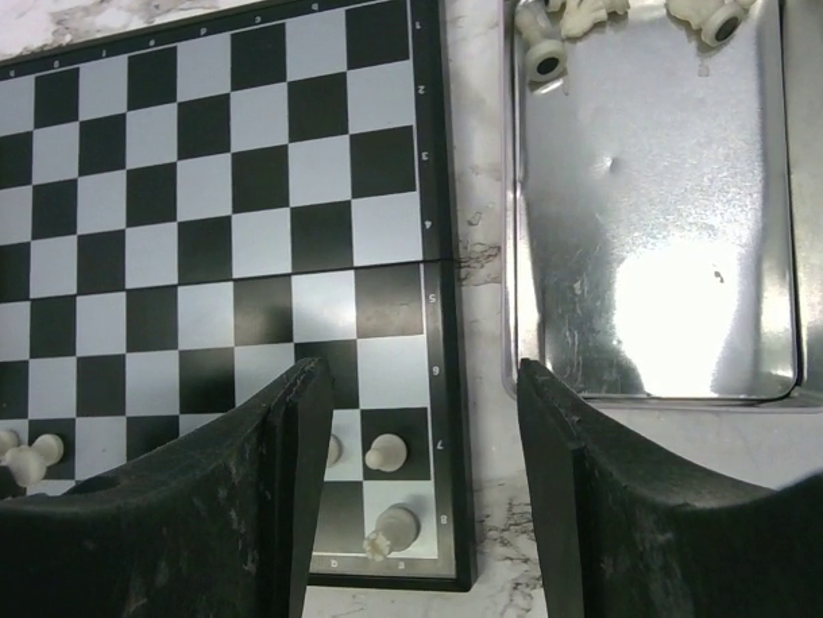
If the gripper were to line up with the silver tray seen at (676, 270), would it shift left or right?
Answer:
right
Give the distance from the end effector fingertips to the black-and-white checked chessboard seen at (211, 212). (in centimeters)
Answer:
18.9 cm
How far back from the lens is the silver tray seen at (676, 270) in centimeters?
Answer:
24.9 cm
